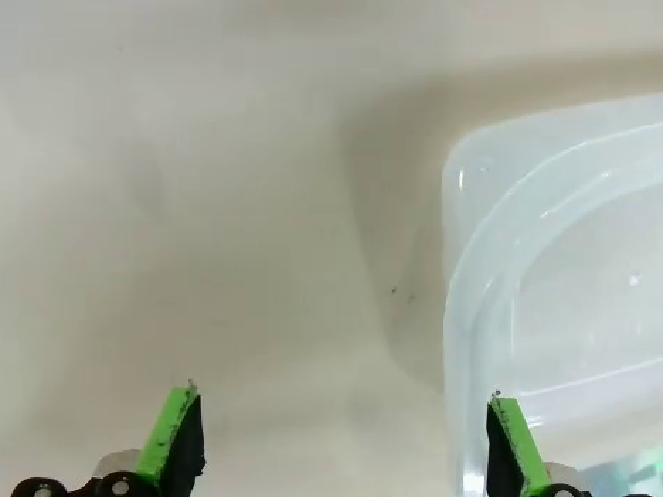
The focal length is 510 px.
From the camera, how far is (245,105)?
0.553ft

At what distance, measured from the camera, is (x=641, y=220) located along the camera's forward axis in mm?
195

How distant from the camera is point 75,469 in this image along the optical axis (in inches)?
9.81

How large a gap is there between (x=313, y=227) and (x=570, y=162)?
0.337ft

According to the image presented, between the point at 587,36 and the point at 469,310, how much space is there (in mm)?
121

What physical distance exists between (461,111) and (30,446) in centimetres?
27.7

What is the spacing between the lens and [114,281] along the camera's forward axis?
196mm

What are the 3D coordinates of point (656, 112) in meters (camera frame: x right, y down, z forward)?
(0.132, -0.057, 0.174)

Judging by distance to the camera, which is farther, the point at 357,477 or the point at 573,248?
the point at 357,477

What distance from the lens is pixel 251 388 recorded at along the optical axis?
225mm

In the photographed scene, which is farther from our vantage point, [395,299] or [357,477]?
[357,477]

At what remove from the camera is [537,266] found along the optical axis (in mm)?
203

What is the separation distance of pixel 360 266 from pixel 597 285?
109 mm

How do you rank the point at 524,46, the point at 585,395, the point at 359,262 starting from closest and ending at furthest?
the point at 524,46 → the point at 359,262 → the point at 585,395

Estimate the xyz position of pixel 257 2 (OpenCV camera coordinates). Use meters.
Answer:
(-0.023, -0.081, 0.153)

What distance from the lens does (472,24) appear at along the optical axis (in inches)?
6.29

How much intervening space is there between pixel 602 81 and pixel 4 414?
32.4 centimetres

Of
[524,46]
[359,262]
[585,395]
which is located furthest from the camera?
[585,395]

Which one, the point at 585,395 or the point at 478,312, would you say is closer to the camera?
the point at 478,312

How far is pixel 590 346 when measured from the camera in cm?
22.5

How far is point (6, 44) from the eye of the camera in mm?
149

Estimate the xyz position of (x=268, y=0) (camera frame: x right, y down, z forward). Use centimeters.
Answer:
(-2.0, -8.1, 15.3)

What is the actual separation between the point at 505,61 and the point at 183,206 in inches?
5.00
